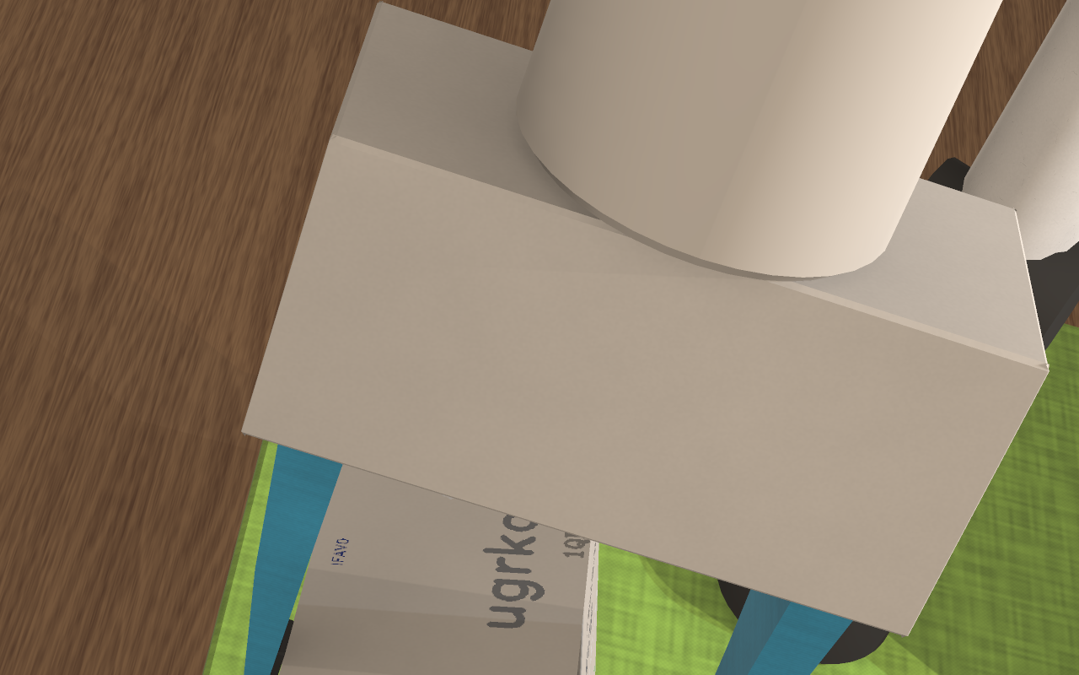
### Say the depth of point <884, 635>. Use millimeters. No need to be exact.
880 mm

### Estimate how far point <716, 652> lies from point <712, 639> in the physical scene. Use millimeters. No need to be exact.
6 mm

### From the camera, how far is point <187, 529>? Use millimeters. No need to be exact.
2023 mm

